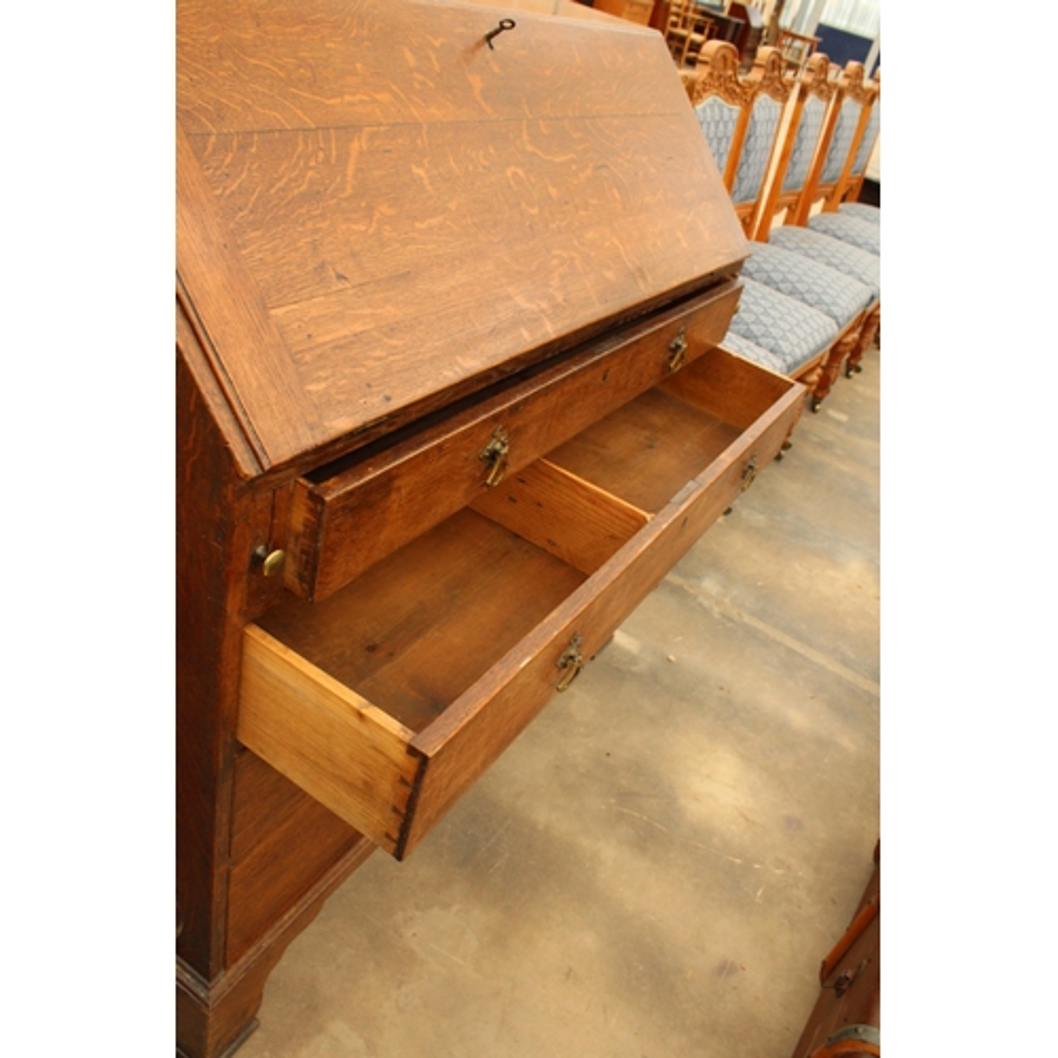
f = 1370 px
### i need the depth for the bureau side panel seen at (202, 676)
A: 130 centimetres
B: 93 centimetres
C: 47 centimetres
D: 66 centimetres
A

